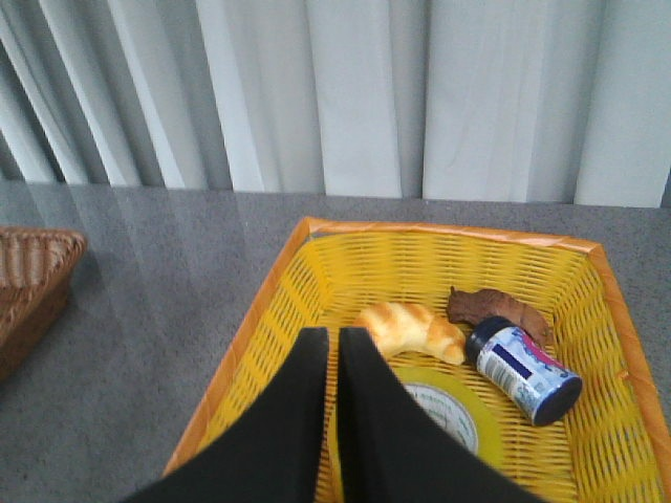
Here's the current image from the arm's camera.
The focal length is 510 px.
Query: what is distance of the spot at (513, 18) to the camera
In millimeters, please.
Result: about 527 mm
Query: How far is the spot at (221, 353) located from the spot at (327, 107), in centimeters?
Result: about 32.7 cm
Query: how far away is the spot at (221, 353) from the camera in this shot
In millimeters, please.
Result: about 483 mm
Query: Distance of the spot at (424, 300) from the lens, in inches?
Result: about 19.9 in
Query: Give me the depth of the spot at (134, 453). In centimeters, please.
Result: about 40.5 cm
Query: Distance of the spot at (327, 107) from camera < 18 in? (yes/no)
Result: no
